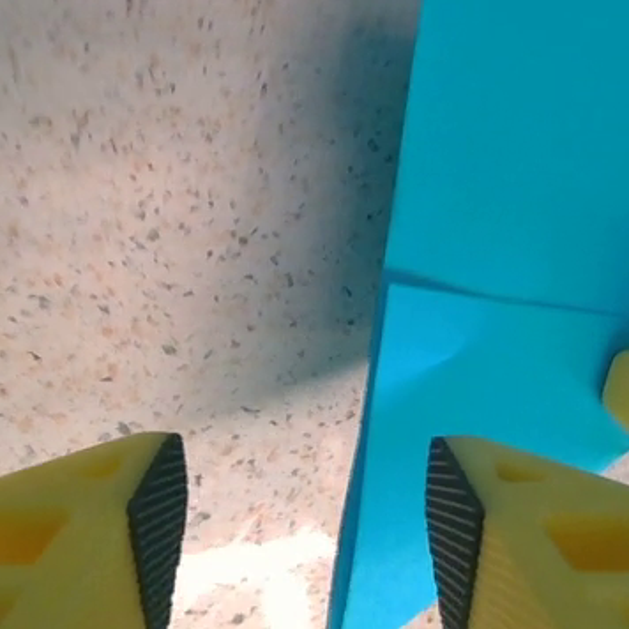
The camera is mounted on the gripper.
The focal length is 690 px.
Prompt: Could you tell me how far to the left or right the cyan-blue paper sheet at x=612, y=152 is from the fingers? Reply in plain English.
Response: Approximately 76 millimeters to the right.

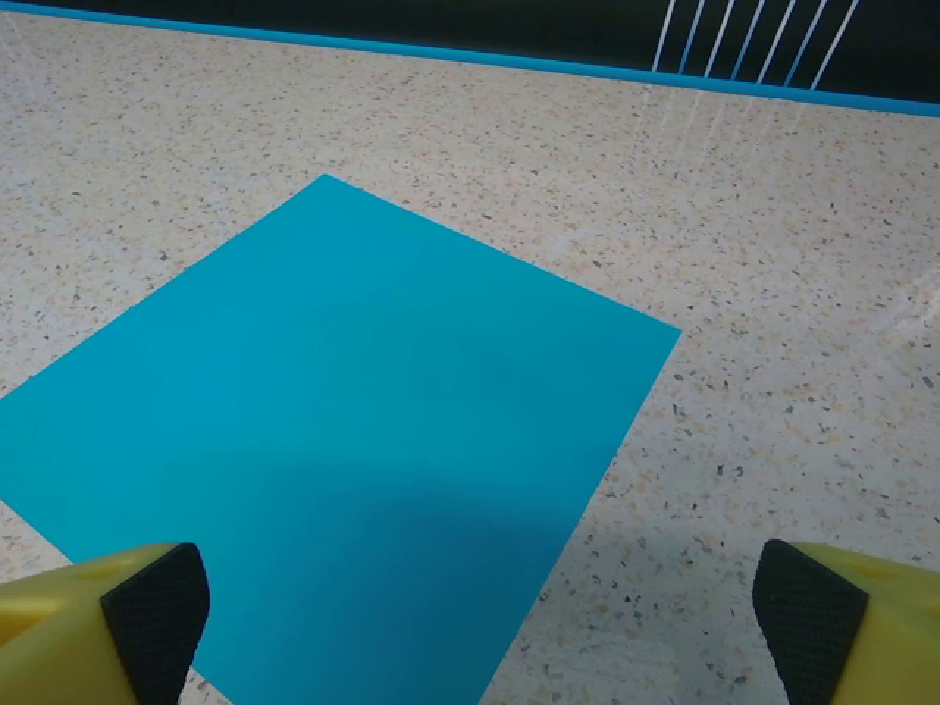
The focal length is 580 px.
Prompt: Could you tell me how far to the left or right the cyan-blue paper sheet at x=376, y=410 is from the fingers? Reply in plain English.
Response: Approximately 36 millimeters to the left.

